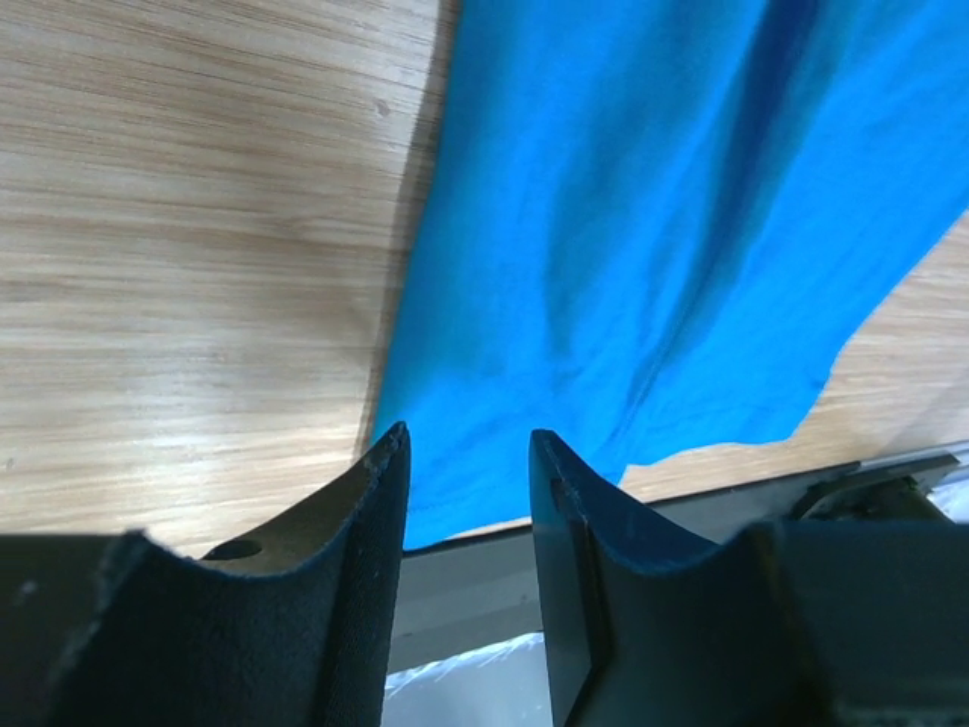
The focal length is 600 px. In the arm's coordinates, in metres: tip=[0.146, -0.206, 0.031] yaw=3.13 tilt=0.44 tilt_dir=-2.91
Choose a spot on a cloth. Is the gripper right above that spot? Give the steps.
Cloth: pixel (685, 193)
Going straight down, the gripper lands at: (445, 392)
Offset right in the image ≈ 0.064 m
Offset up in the image ≈ 0.046 m
Image right, in the arm's axes = (cos(yaw), sin(yaw)) = (cos(3.13), sin(3.13)) = (-1.000, 0.012)
Image up, in the arm's axes = (-sin(yaw), cos(yaw)) = (-0.012, -1.000)
Move = offset right × image right + offset up × image up = 0.064 × (-1.000, 0.012) + 0.046 × (-0.012, -1.000) = (-0.065, -0.045) m
Target = tip + move = (0.146, -0.206) + (-0.065, -0.045) = (0.081, -0.251) m
Distance to move = √((-0.065)² + (-0.045)²) = 0.079 m
Lined up (within 0.02 m)? 0.079 ≥ 0.02, so no
